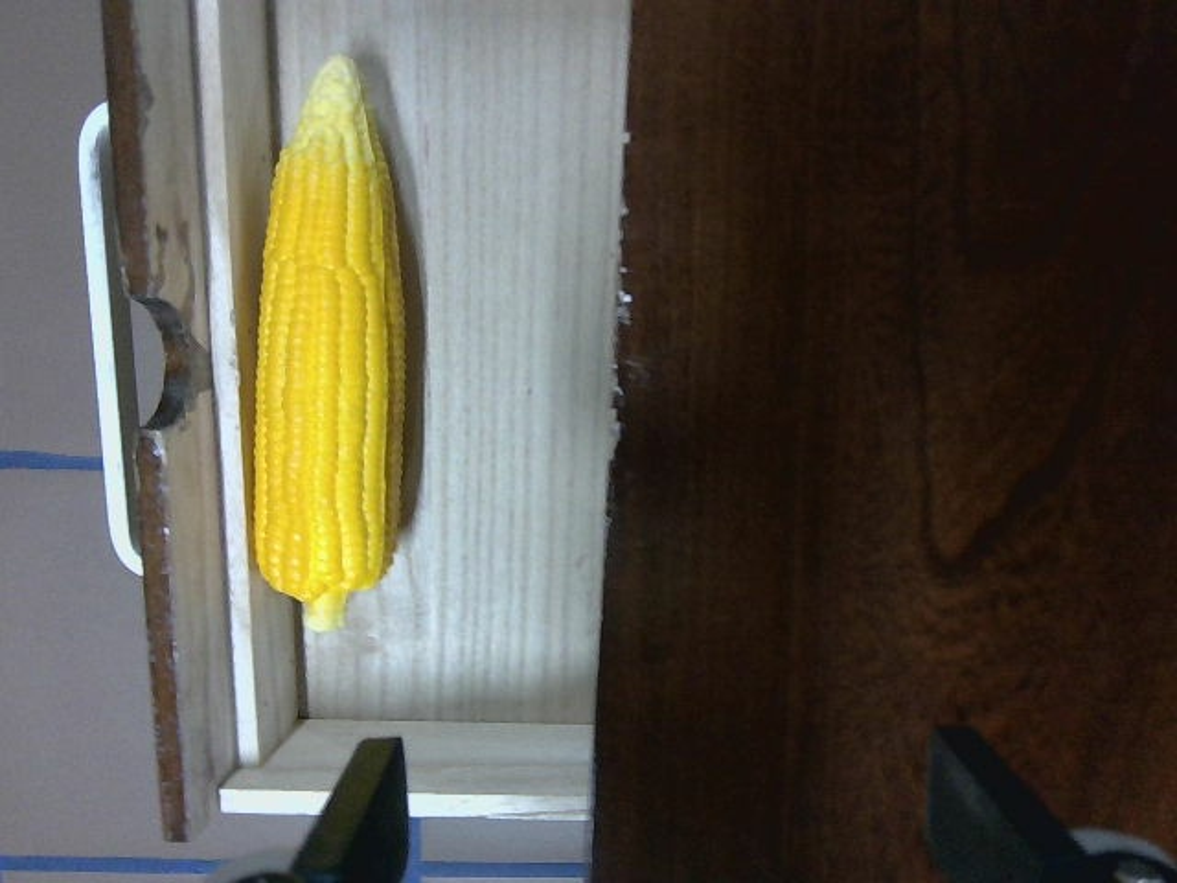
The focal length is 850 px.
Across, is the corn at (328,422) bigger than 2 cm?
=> Yep.
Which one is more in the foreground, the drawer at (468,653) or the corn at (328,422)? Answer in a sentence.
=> For the drawer at (468,653) versus the corn at (328,422), closer to the camera is the corn.
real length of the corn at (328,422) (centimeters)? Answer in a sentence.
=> From one end to the other, the corn at (328,422) is roughly 19 cm.
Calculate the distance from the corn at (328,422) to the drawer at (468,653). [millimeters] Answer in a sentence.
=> The direct distance between the corn at (328,422) and the drawer at (468,653) works out to 110 mm.
